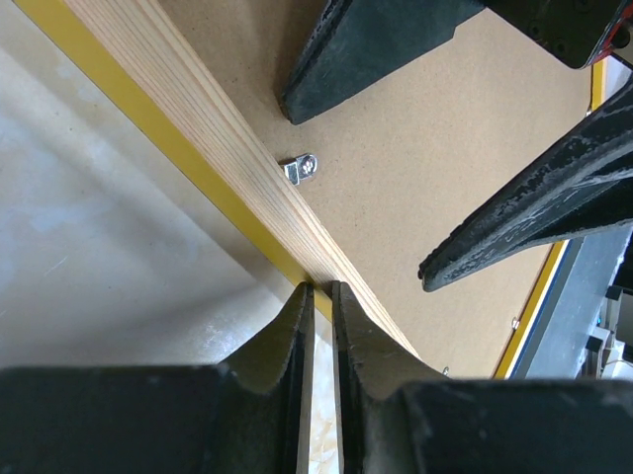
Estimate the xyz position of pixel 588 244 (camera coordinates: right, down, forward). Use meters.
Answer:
(0.372, 0.010, 0.574)

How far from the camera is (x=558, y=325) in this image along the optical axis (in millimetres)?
566

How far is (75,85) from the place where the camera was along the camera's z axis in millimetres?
94

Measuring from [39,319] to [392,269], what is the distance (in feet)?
0.470

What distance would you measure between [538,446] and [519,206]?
0.194 feet

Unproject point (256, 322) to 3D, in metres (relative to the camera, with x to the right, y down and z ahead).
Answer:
(-0.014, 0.021, 0.104)

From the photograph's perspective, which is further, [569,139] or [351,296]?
[351,296]

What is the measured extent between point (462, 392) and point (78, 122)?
0.317 ft

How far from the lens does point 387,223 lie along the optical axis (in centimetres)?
18.7

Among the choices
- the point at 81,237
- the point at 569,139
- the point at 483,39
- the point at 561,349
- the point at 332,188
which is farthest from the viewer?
the point at 561,349

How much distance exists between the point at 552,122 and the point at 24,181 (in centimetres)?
33.1

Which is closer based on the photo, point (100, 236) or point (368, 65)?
point (100, 236)

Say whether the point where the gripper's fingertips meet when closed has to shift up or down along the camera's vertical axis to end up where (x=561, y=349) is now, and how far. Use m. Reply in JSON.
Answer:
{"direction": "down", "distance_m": 0.148}

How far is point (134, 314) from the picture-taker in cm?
11.8

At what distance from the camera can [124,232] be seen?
0.110 m

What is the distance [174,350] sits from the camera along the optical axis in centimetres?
13.1

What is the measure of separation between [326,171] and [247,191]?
1.76 inches

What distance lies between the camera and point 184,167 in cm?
11.4

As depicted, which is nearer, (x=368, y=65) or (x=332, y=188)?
(x=368, y=65)

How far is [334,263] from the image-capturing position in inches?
5.68

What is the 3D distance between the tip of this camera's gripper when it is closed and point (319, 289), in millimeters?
3

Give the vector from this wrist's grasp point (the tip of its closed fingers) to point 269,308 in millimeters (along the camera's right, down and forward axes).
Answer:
(-15, 0, -35)

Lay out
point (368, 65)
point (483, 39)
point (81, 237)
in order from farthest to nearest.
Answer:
1. point (483, 39)
2. point (368, 65)
3. point (81, 237)

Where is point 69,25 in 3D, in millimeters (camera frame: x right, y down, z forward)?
(-49, -42, 85)

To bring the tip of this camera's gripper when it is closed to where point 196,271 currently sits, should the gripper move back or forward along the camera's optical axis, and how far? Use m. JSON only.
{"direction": "back", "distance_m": 0.020}

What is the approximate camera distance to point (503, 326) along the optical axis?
1.185ft

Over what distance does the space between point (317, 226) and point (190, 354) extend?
5.7 centimetres
